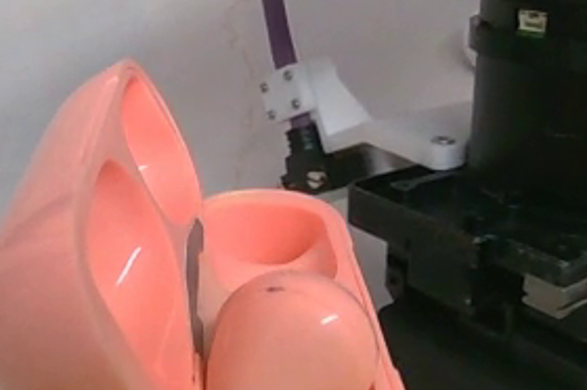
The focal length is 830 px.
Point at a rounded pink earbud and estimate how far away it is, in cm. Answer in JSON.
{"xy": [290, 370], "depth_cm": 7.1}
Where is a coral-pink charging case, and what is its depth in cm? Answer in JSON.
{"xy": [84, 338], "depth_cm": 6.2}
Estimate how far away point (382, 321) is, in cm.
21.2
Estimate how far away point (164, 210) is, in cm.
8.7
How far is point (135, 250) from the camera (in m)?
0.075
